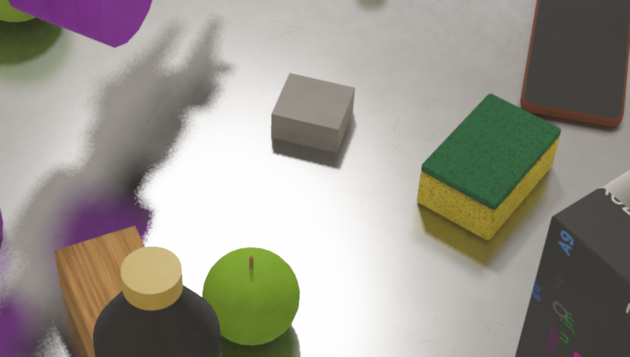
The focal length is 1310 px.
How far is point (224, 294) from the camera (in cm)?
79.0
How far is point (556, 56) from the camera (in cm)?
100.8
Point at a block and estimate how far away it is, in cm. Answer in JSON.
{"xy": [312, 112], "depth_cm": 93.3}
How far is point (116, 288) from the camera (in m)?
0.80
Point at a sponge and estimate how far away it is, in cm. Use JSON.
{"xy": [488, 166], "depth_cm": 88.5}
